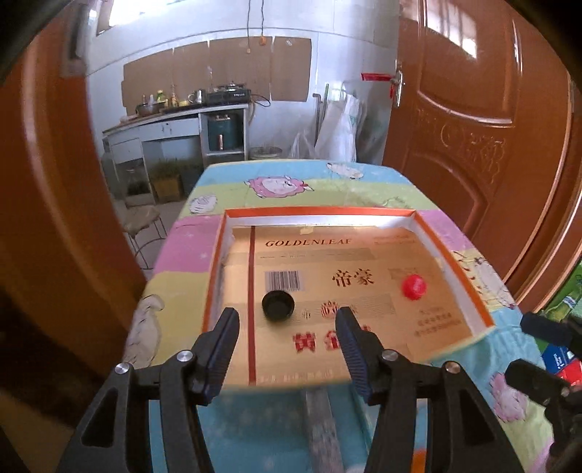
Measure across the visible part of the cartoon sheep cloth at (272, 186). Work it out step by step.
Real size ≈ 11.7 cm
Edges: (250, 188), (309, 185)
Size in the image = √((309 - 250)² + (188 - 185)²) = 59 px
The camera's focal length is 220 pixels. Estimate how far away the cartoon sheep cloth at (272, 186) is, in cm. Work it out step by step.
Depth = focal length × real size / size in the image = 220 × 11.7 / 59 = 43.6 cm
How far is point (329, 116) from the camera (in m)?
1.352
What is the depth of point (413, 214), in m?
0.320
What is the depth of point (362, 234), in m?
0.308
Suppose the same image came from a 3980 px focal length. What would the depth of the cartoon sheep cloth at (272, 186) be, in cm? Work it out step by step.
Depth = focal length × real size / size in the image = 3980 × 11.7 / 59 = 789.3 cm
